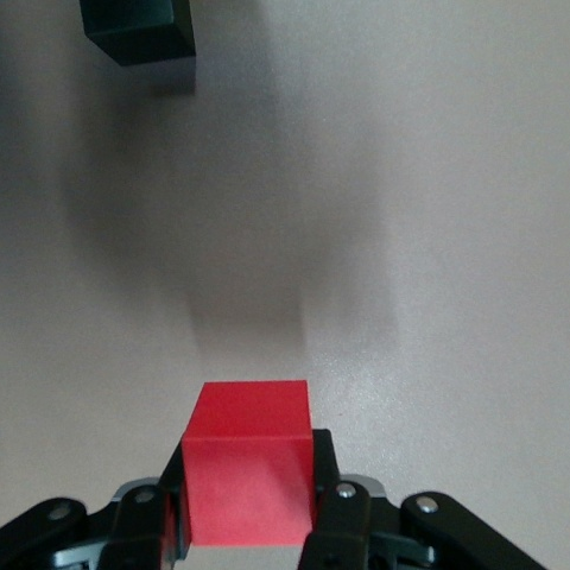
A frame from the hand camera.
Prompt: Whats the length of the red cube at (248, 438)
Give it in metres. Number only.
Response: 0.048

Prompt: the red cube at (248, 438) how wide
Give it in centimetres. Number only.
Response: 3.4

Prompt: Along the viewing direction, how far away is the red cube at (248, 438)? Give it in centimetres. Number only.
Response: 12.1

